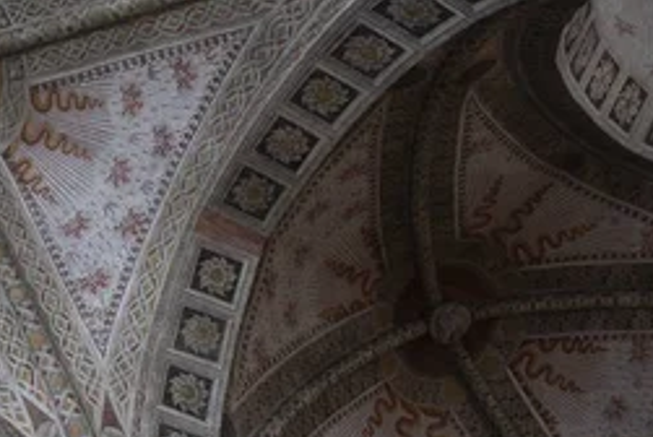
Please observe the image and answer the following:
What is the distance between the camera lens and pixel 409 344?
36.2 ft

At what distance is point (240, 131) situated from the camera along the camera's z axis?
30.0 ft

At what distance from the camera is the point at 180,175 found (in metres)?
9.36

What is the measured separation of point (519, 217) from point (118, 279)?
3317 millimetres

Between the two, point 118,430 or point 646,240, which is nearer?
point 118,430

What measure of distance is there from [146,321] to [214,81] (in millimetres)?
1601

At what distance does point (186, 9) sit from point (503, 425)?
4129 mm

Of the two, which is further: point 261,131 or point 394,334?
point 394,334

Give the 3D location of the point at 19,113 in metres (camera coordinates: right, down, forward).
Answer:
(-2.10, -0.73, 9.70)

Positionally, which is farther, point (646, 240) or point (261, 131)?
point (646, 240)

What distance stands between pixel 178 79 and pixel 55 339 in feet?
6.16

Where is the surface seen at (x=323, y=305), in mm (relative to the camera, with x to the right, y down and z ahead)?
(-20, 630, 10397)

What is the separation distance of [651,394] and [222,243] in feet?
12.6

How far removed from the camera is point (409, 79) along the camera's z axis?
9.89 meters

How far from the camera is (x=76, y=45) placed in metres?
9.54

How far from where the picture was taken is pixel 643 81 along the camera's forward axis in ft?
35.1

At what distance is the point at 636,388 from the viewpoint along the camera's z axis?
11.2 metres

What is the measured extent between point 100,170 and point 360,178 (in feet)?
6.14

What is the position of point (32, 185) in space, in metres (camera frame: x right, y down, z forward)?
(-2.01, -0.23, 9.69)

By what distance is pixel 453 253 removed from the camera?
36.5 ft

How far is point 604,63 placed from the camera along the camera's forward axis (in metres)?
10.6
